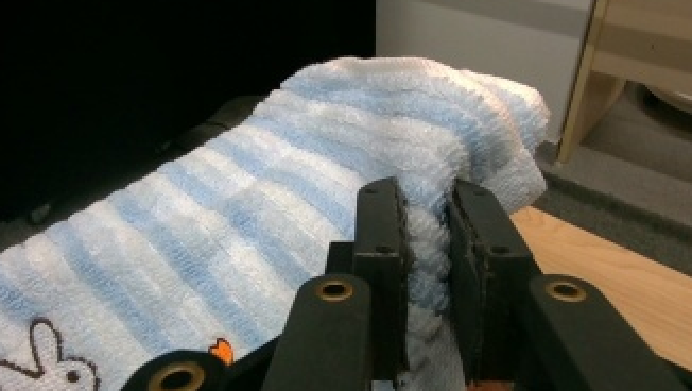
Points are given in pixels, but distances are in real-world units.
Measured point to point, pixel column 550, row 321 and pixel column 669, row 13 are 130 centimeters apart.
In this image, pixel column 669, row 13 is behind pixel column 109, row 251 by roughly 92 centimeters.
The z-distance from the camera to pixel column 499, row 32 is 132 centimeters.
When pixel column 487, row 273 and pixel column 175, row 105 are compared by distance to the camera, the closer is pixel column 487, row 273.
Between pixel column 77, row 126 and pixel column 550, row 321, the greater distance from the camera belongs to pixel column 77, row 126.
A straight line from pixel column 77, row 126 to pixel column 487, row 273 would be 147 centimeters long.
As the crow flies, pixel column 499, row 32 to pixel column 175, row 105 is 102 centimeters.
